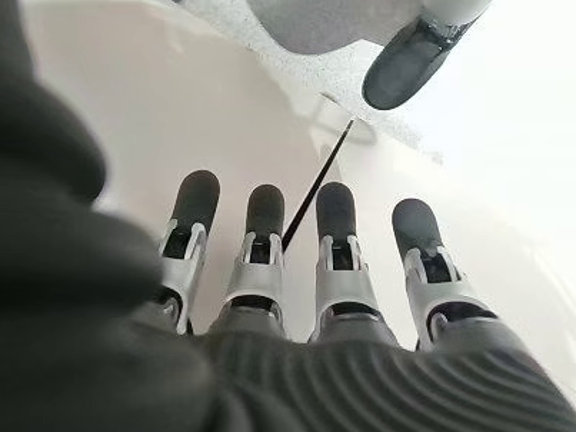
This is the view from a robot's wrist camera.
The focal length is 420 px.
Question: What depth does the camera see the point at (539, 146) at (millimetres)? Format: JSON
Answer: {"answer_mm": 523}

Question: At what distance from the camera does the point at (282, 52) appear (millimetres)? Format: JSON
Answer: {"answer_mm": 557}

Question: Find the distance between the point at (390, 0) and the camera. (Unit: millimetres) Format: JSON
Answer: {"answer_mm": 510}

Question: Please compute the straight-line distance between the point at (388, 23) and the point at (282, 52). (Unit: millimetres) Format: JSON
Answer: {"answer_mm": 135}

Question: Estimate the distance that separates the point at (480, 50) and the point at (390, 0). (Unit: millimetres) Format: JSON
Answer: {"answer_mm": 121}

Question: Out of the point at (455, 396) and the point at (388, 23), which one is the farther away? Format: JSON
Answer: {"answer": "point at (388, 23)"}

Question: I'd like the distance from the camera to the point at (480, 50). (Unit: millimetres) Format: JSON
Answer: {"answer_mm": 506}

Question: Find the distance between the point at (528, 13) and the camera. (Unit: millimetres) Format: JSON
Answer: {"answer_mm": 482}

